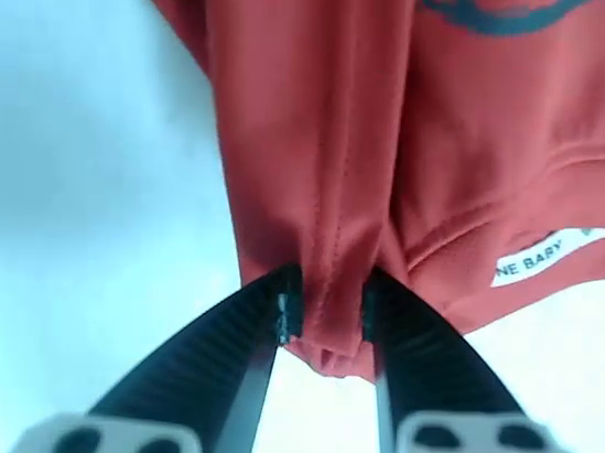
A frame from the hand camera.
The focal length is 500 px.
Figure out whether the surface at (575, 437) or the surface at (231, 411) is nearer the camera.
The surface at (231, 411)
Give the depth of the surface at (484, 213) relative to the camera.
5.2in
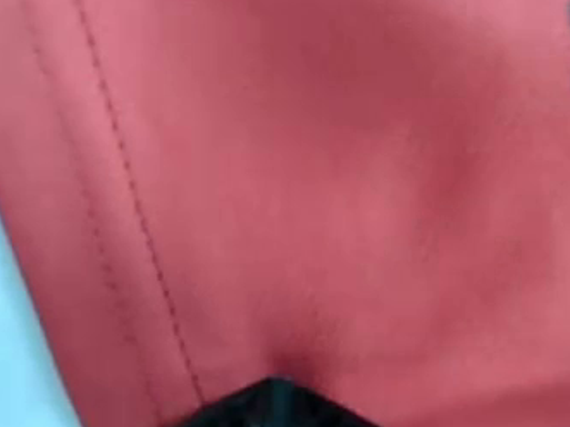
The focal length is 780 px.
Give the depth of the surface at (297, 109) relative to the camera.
4.7in
